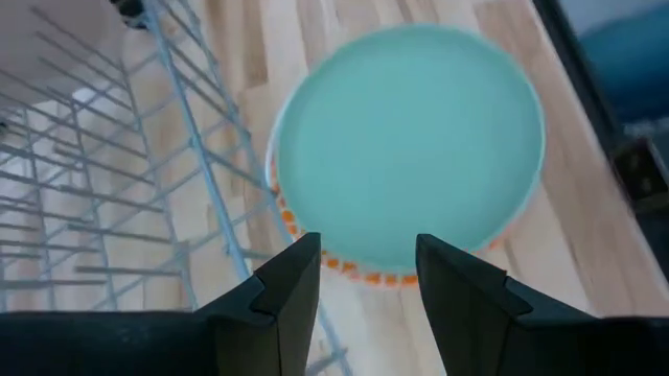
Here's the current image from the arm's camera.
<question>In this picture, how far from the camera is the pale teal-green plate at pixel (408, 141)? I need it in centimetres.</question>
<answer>Around 28.8 cm</answer>
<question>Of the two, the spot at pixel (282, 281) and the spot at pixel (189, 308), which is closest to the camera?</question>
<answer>The spot at pixel (282, 281)</answer>
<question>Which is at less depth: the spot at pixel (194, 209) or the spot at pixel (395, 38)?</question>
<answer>The spot at pixel (395, 38)</answer>
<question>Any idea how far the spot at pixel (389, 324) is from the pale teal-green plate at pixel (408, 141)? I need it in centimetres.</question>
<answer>Around 15.3 cm</answer>
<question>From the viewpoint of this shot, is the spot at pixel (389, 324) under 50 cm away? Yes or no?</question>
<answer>Yes</answer>
